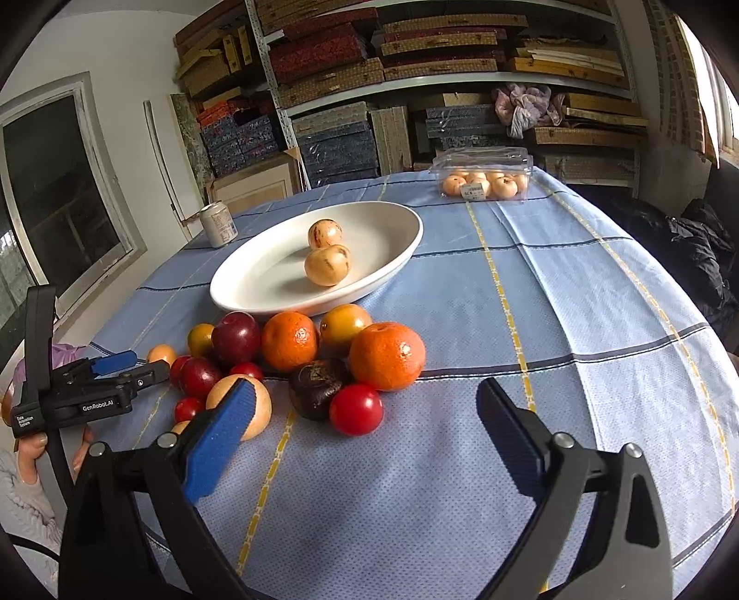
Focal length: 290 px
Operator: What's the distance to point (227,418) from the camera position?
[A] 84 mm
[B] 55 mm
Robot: A
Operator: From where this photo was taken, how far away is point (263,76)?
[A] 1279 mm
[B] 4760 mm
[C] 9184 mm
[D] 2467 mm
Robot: A
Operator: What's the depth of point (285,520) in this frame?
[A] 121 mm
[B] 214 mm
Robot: A
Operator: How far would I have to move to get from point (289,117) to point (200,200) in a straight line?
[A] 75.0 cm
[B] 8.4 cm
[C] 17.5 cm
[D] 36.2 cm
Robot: A
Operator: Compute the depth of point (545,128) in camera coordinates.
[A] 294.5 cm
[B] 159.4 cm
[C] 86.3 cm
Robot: C
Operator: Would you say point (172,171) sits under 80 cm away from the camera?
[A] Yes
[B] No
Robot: B
